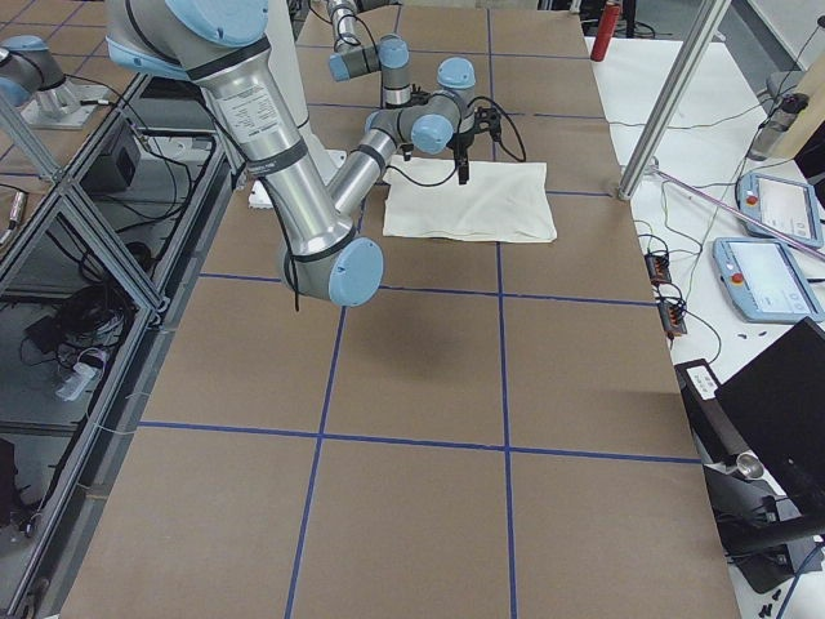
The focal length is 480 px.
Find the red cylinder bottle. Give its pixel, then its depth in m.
(610, 18), 1.960 m
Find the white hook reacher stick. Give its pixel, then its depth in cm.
(655, 167), 165.8 cm
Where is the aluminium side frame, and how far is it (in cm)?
(103, 254), 177.8 cm
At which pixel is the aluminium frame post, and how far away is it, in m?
(678, 88), 1.134 m
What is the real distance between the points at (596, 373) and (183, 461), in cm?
92.4
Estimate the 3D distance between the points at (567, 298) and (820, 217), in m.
0.99
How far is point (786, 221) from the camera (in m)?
1.49
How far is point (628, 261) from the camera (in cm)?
130.0
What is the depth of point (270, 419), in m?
1.04
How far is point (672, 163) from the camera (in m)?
1.70
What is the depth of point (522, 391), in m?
1.08
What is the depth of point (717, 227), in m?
1.51
